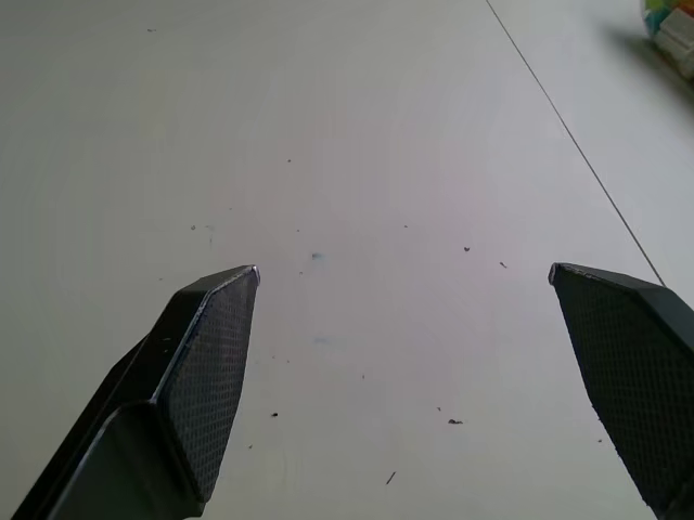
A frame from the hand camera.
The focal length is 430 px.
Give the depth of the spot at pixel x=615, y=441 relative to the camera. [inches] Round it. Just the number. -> 3
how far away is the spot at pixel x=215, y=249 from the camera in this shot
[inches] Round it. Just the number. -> 8
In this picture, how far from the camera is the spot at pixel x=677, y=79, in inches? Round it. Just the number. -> 16
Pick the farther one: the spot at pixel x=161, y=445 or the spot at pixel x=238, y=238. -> spot at pixel x=238, y=238
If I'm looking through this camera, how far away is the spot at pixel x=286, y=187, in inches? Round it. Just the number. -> 9
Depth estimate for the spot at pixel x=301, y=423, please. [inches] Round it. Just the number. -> 7
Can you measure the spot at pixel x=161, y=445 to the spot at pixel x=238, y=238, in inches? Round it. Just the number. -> 6
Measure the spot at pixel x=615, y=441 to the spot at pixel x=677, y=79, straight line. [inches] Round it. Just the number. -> 18
